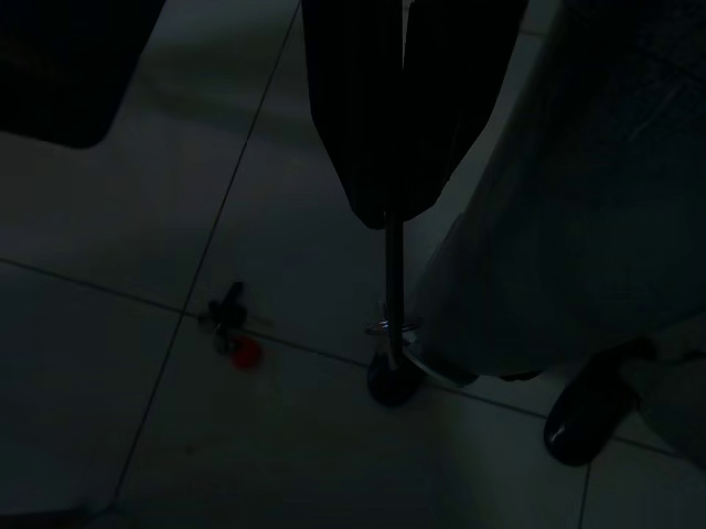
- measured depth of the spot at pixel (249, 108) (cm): 70.2
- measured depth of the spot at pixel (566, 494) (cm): 53.2
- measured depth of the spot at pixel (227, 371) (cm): 58.3
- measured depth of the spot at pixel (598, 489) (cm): 53.4
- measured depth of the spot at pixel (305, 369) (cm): 57.9
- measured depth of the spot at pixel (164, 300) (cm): 61.4
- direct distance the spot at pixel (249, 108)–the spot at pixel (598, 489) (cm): 73.2
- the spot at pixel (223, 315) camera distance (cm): 59.1
